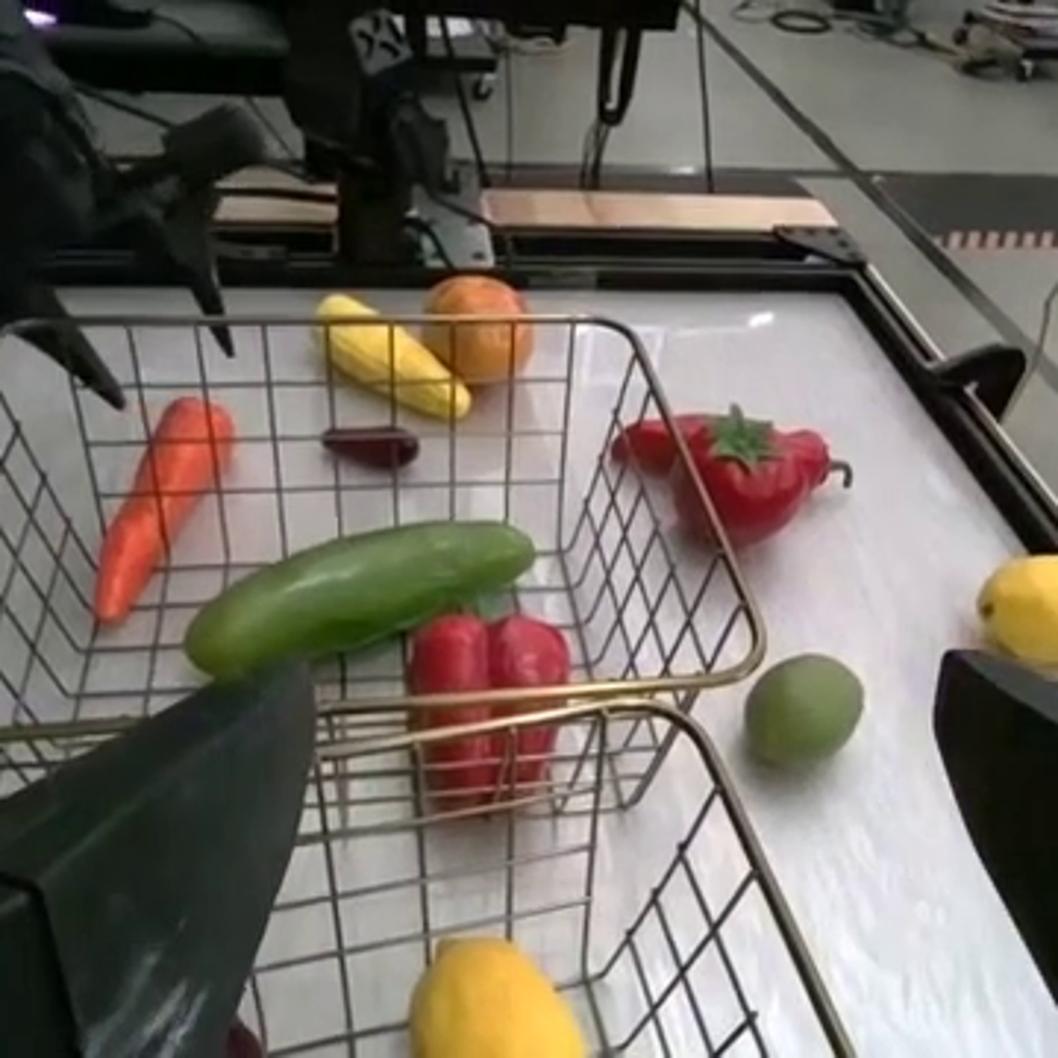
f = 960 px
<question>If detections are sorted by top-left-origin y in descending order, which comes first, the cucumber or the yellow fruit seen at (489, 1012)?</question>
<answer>The yellow fruit</answer>
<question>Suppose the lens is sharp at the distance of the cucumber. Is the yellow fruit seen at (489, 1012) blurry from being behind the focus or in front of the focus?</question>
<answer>In front of the focus</answer>
